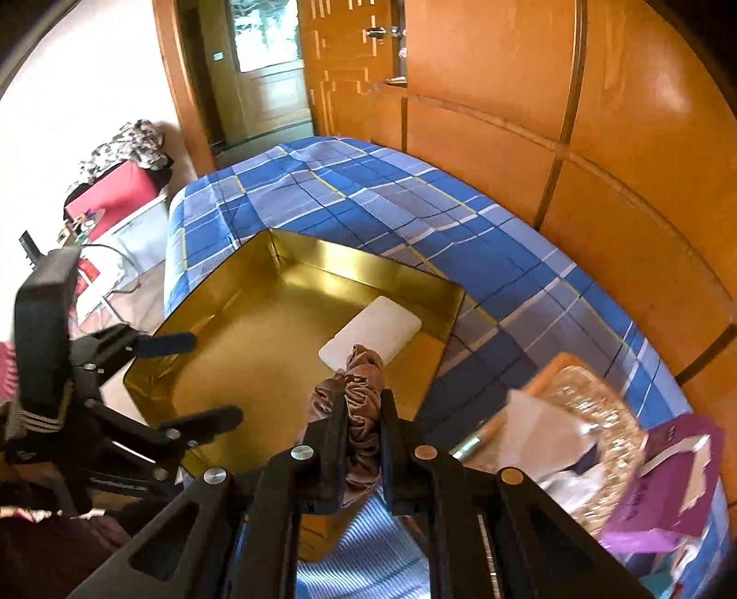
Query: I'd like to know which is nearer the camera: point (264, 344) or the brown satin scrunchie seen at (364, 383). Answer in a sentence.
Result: Point (264, 344) and the brown satin scrunchie seen at (364, 383) differ in depth, and the closer of them is the brown satin scrunchie seen at (364, 383).
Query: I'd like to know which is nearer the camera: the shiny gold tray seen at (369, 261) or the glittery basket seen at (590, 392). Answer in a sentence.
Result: The shiny gold tray seen at (369, 261) and the glittery basket seen at (590, 392) differ in depth, and the closer of them is the glittery basket.
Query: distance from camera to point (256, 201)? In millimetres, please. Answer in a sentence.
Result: Point (256, 201) appears at a camera distance of 502mm.
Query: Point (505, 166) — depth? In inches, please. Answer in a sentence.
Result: Measured from the camera, point (505, 166) is 15.8in away.
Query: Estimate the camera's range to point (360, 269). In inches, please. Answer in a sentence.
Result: From the viewpoint of this photo, point (360, 269) is 12.9in away.
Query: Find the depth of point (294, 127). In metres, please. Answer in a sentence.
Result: Point (294, 127) lies at roughly 2.778m from the camera.
